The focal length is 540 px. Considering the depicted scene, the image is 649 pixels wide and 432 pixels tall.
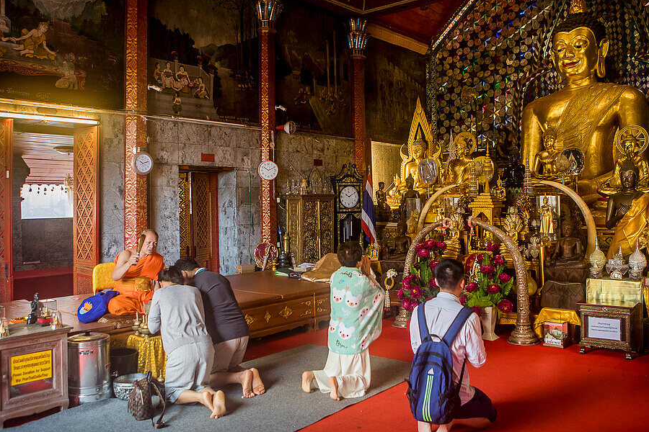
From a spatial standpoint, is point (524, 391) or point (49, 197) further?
point (49, 197)

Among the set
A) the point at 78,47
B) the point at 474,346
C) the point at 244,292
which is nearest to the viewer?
the point at 474,346

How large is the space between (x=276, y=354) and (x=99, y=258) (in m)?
3.34

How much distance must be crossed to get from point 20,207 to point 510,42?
11581 mm

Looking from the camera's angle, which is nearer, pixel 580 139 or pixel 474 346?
pixel 474 346

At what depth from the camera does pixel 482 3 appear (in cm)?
1187

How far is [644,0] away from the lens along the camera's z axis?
9.45 meters

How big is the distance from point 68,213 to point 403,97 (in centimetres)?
865

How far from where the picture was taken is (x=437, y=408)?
10.5 feet

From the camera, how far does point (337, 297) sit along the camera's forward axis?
415 cm

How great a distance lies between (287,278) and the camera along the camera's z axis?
733 centimetres

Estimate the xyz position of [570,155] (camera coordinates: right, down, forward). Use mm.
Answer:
(4270, -1060, 9272)

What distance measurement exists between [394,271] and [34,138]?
819 cm

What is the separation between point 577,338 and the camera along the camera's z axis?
5771 millimetres

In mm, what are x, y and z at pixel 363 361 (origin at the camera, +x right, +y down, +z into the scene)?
(309, 1144, 4265)

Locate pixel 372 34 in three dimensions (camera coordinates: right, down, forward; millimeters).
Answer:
(1074, -4075, 11964)

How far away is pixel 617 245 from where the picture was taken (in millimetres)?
6425

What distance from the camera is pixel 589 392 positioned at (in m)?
4.23

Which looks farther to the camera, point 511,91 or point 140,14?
point 511,91

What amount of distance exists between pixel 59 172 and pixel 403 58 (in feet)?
28.2

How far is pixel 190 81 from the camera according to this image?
8.58m

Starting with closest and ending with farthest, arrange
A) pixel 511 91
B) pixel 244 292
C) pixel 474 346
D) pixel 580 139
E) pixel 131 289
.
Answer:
pixel 474 346
pixel 131 289
pixel 244 292
pixel 580 139
pixel 511 91

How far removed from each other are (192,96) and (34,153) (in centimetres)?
561
